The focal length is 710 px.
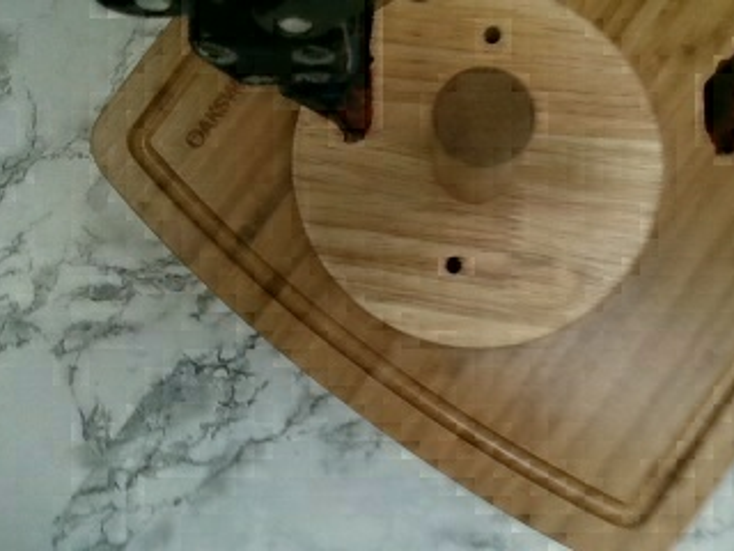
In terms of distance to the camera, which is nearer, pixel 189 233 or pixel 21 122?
pixel 189 233

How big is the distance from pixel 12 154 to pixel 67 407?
4.68 inches

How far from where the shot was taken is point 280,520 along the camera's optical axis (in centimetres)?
31.0

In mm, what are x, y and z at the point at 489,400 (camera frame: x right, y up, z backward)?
(50, -51, -288)

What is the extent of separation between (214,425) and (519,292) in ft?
0.48

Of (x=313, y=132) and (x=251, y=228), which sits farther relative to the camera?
(x=251, y=228)

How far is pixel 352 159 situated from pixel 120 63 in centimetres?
13.3

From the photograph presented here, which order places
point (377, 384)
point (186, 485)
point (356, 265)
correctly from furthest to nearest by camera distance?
1. point (186, 485)
2. point (377, 384)
3. point (356, 265)

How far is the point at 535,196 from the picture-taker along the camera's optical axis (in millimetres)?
268

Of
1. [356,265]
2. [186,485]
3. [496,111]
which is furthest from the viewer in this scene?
[186,485]

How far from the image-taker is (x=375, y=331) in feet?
0.96

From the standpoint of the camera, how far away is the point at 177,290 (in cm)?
32.2

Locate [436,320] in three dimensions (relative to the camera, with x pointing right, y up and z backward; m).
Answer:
(0.027, -0.017, -0.269)

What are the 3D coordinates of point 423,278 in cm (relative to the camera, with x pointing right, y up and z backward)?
(2.2, -0.1, -27.0)

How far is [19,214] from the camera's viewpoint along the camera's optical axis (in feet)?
1.09

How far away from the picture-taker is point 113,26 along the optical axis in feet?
1.10

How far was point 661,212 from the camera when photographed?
288 millimetres

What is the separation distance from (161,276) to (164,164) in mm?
51

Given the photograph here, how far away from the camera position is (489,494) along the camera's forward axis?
11.29 inches

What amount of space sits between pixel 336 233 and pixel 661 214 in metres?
0.14

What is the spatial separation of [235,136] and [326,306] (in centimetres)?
8.3

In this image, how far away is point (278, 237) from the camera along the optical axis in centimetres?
30.0
